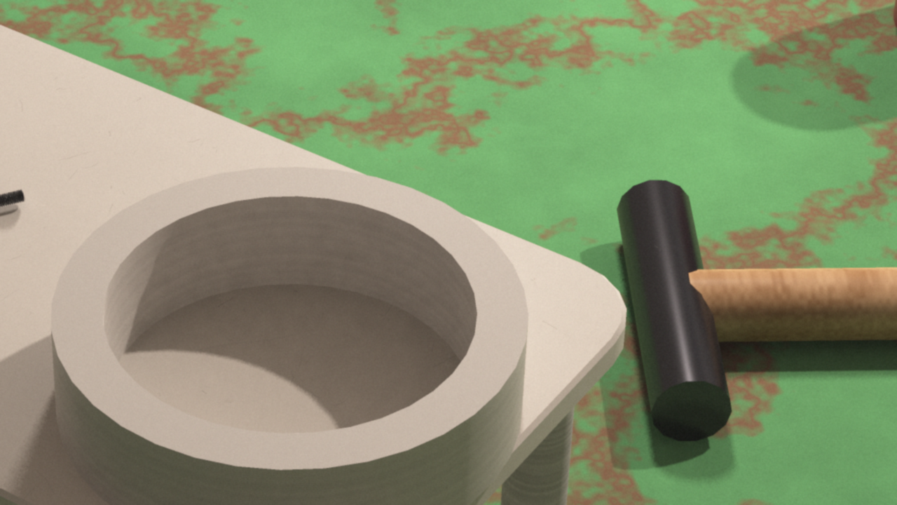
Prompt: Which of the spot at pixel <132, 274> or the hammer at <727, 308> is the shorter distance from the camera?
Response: spot at pixel <132, 274>

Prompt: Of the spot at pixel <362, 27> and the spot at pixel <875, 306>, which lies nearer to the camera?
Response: spot at pixel <875, 306>

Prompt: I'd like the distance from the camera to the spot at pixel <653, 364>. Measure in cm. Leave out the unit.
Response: 99.8

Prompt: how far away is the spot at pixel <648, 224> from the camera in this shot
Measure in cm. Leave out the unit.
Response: 105.0

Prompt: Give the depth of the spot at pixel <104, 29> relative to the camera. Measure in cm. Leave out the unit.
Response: 117.9

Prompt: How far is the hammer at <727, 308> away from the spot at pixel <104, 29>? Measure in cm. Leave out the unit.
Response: 29.8

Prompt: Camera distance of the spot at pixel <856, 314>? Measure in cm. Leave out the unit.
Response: 102.6

